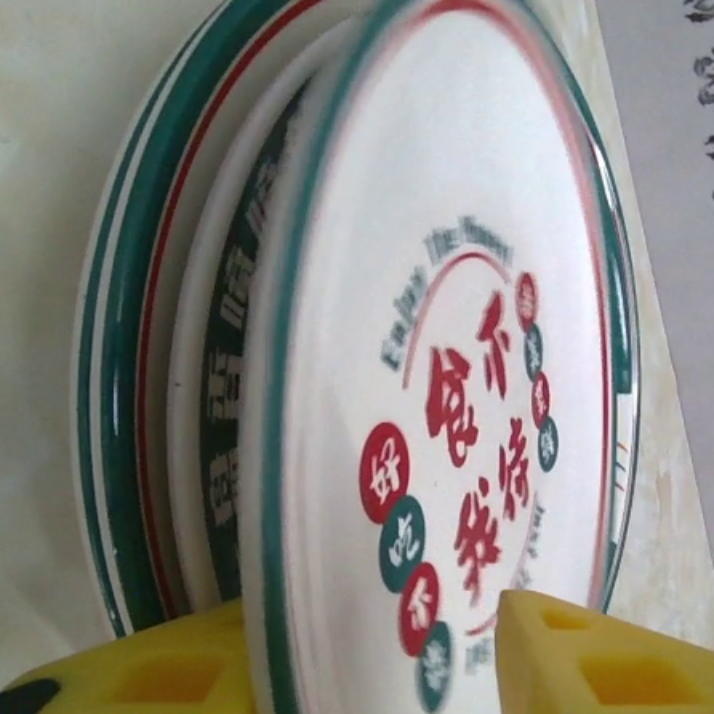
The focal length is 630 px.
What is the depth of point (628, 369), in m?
0.214
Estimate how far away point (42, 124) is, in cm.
10.1
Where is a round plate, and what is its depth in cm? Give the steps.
Pixel: (207, 352)
Edges: (184, 577), (279, 76)
Apparent size = √((279 - 184)² + (577 - 76)²) = 510 px
True size ≈ 7.4 cm
Distance = focal length · true size / apparent size = 630 · 7.4 / 510 = 9.1 cm
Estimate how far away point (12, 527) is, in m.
0.098
